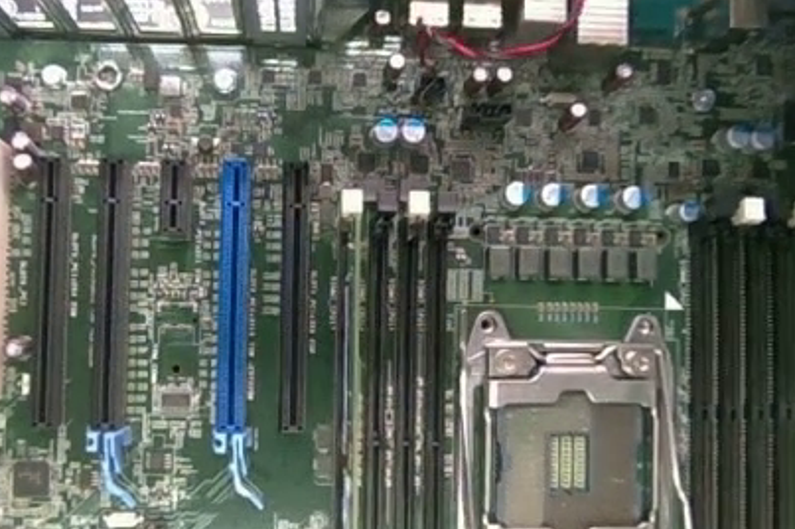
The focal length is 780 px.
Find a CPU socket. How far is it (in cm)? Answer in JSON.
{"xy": [571, 498], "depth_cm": 26.7}
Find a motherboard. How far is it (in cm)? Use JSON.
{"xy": [365, 301], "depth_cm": 26.8}
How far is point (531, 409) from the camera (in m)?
0.267
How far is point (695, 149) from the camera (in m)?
0.278
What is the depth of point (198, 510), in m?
0.263
